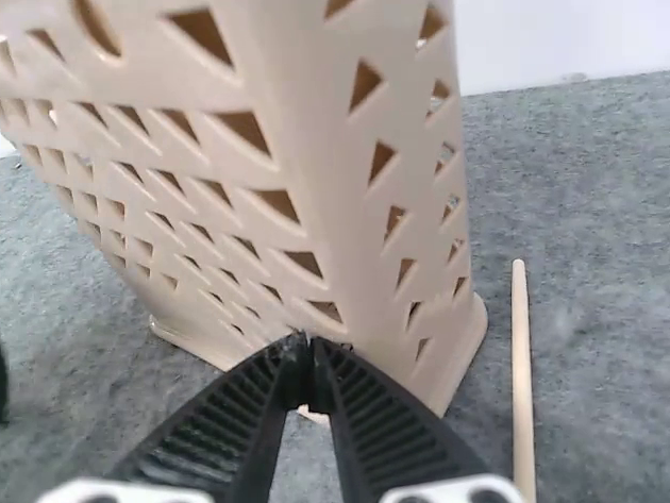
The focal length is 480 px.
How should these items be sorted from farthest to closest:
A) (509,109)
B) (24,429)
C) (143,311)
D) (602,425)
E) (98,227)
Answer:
(509,109) → (143,311) → (24,429) → (98,227) → (602,425)

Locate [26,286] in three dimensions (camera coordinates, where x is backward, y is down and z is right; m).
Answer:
(-0.272, 0.020, -0.173)

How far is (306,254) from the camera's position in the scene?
101mm

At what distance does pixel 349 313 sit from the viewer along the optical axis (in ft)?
0.359

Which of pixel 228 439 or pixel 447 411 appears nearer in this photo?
pixel 228 439

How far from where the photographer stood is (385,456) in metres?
0.085

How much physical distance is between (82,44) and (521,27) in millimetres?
250

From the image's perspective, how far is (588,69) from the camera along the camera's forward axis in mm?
271

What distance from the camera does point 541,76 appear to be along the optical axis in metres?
0.279

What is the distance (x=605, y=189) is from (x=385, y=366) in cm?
14.4

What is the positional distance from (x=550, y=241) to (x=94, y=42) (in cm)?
17.1

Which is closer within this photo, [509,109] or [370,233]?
[370,233]

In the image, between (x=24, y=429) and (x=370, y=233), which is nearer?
(x=370, y=233)

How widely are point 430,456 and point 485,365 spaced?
0.087 metres

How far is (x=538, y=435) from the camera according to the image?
0.143 meters

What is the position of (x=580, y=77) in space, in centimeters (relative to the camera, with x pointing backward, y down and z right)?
(-27.4, -10.0, 14.1)

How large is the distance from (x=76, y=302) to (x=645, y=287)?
25.6 cm

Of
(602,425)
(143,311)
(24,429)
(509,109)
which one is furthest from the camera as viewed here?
(509,109)

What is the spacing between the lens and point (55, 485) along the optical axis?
17.5cm

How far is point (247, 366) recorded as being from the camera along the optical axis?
109 mm

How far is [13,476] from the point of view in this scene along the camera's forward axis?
0.182m

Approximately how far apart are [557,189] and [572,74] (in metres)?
0.102

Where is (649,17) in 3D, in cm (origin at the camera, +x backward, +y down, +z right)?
(-25.1, -12.4, 16.7)
